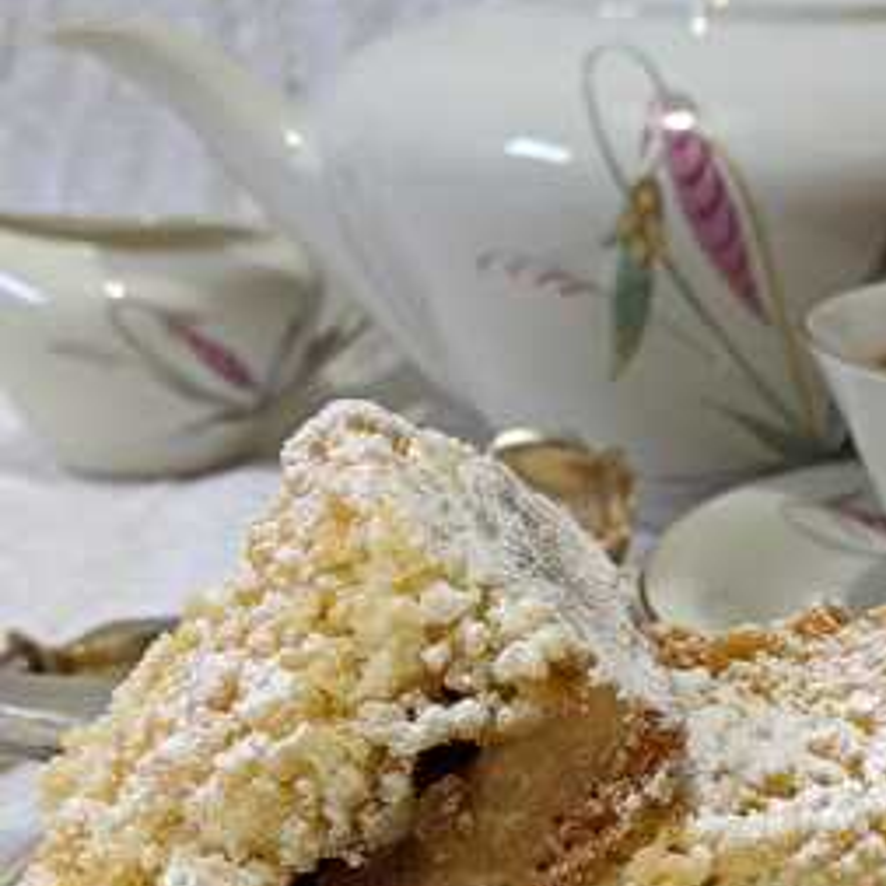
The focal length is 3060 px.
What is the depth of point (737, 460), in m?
0.573
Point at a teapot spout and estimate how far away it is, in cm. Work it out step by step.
Pixel: (225, 120)
Opposite edges: (78, 22), (341, 257)
Apparent size = sqrt((341 - 78)^2 + (257 - 22)^2) = 353 px
Physical size: about 6.6 cm
Depth = focal length * physical size / apparent size = 3060 * 6.6 / 353 = 57.2 cm
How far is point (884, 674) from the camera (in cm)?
40.6
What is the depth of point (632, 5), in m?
0.549
